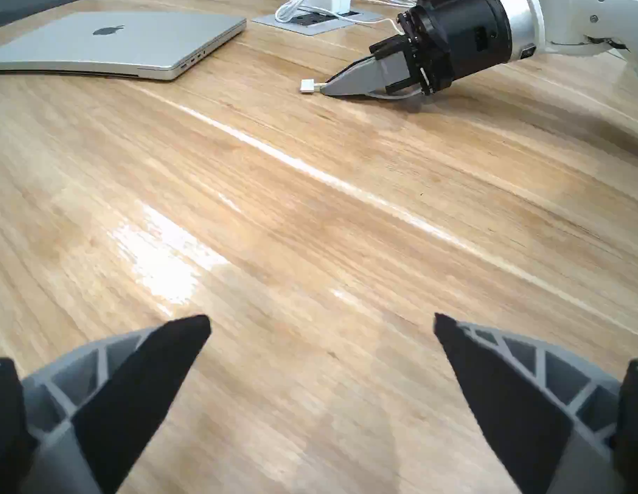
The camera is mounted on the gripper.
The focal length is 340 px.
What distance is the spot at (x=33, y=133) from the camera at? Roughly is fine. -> approximately 10 in
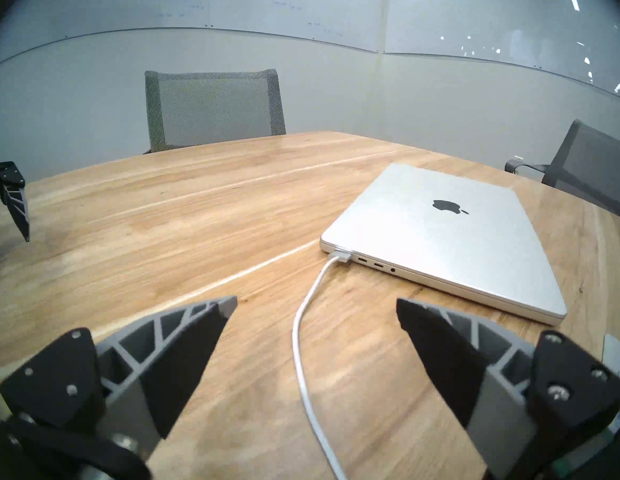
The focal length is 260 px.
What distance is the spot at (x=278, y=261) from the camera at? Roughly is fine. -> approximately 9 in
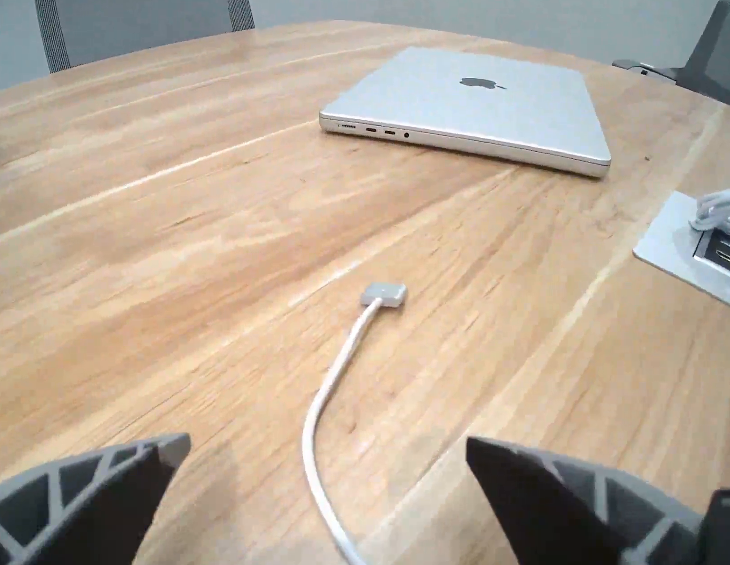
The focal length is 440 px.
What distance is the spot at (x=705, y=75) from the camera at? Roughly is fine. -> approximately 45 in
